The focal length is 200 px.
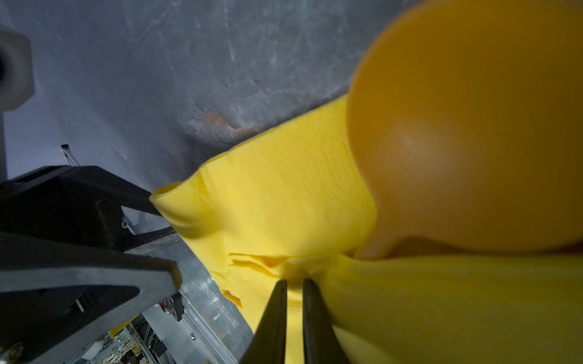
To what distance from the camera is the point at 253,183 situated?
0.084 m

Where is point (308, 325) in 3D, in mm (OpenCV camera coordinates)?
(5, 46, 67)

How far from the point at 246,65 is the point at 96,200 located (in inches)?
5.04

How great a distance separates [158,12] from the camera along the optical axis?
91mm

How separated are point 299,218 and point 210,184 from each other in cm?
4.9

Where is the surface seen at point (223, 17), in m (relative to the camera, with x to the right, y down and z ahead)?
(-0.025, -0.052, 0.071)

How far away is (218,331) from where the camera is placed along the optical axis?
22.0cm

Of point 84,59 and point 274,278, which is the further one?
point 84,59

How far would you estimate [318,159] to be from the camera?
0.212 feet

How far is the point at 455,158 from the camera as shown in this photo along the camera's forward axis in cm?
4.3

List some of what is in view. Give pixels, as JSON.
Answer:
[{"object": "round orange spoon bowl", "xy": [473, 126]}]

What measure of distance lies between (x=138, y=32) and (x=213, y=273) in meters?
0.134

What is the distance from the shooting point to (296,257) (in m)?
0.086

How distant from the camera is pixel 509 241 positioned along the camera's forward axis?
1.66 inches

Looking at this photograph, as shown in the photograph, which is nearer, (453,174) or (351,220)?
(453,174)

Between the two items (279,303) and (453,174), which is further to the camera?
(279,303)

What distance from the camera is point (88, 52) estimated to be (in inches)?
6.19

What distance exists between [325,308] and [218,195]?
6.5 cm
